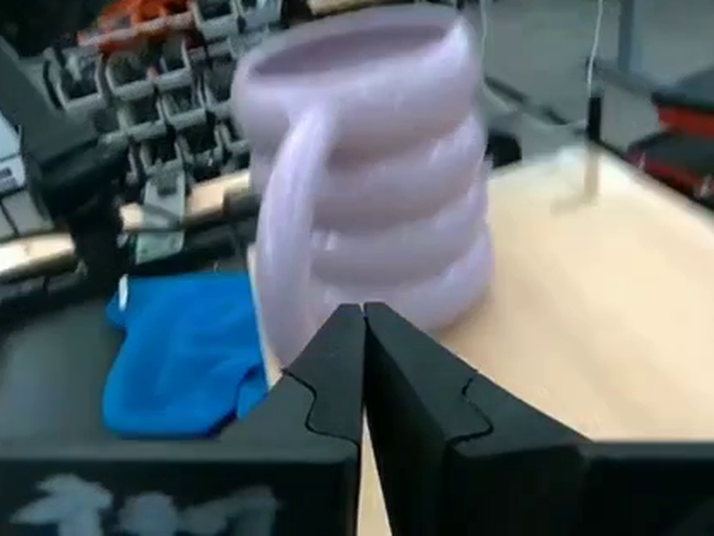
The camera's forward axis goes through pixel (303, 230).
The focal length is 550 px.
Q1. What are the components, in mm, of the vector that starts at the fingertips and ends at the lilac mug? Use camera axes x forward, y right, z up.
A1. (45, 3, 58)

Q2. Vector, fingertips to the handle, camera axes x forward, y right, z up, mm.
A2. (30, -15, 21)

